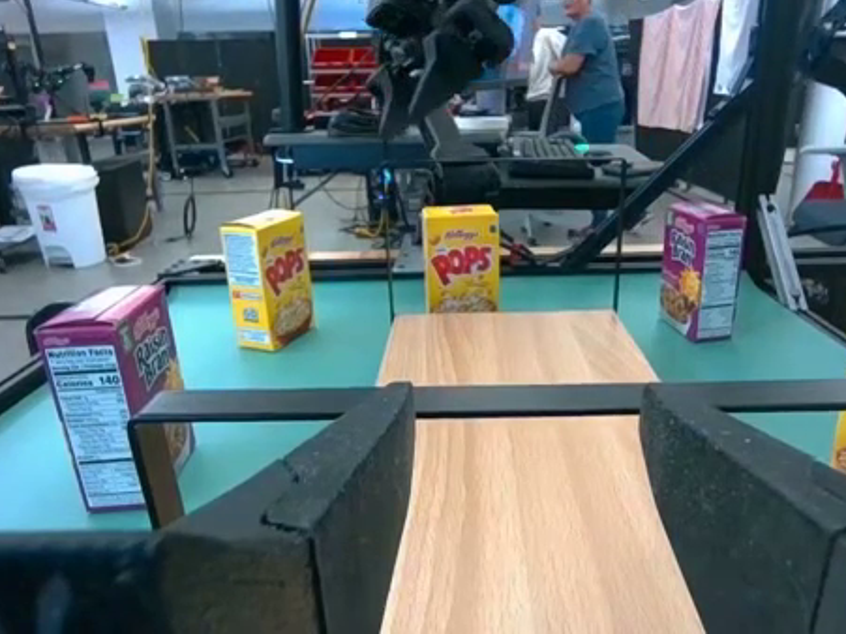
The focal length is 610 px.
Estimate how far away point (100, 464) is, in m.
0.356
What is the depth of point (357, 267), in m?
0.819
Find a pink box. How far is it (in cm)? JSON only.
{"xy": [104, 419], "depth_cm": 34.7}
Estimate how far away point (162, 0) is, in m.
4.140
